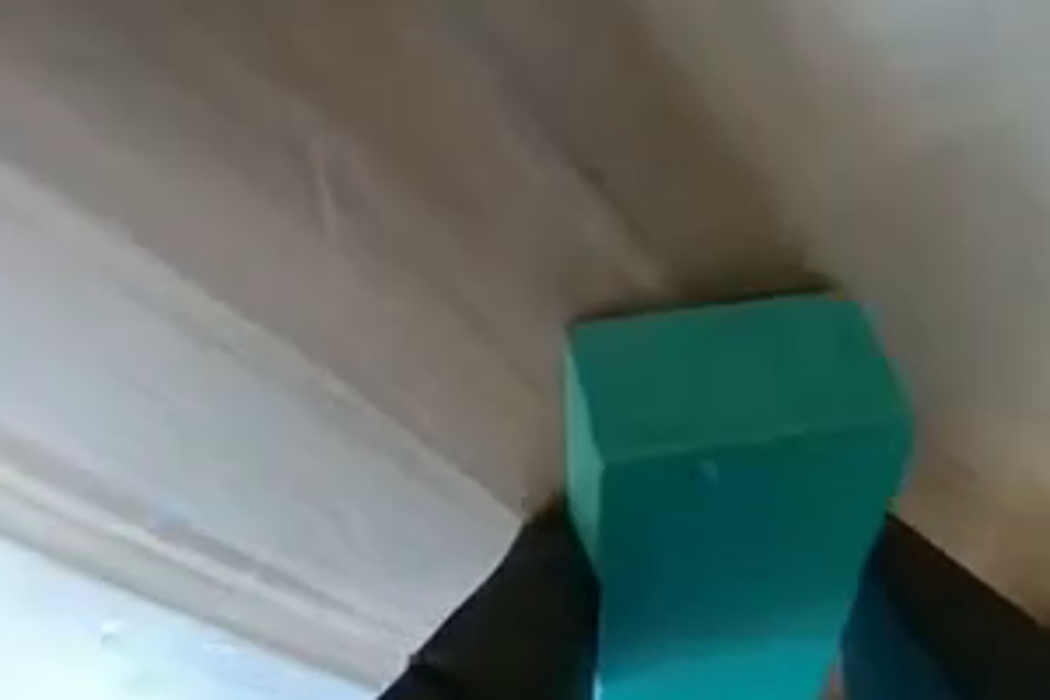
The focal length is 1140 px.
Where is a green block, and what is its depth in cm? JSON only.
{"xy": [740, 435], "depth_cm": 7.8}
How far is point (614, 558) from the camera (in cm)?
8.8
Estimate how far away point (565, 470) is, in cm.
9.8
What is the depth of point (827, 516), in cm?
8.7
